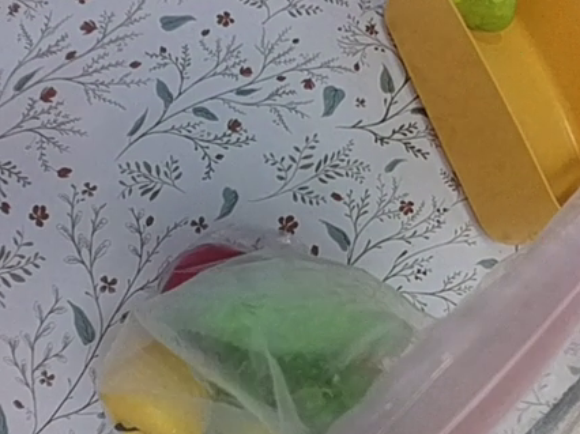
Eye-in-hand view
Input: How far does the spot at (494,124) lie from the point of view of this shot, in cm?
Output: Along the camera's viewing axis, the spot at (494,124) is 31.7 centimeters out.
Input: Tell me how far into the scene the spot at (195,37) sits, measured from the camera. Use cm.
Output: Relative to the camera, the spot at (195,37) sits at a depth of 38.8 centimeters.
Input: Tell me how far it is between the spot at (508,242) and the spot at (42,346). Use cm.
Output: Taking depth into account, the spot at (508,242) and the spot at (42,346) are 38.8 centimeters apart.
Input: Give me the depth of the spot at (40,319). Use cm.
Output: The estimated depth of the spot at (40,319) from the camera is 31.0 centimeters.
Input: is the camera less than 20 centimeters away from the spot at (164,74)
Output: no
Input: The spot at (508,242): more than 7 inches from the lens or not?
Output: yes
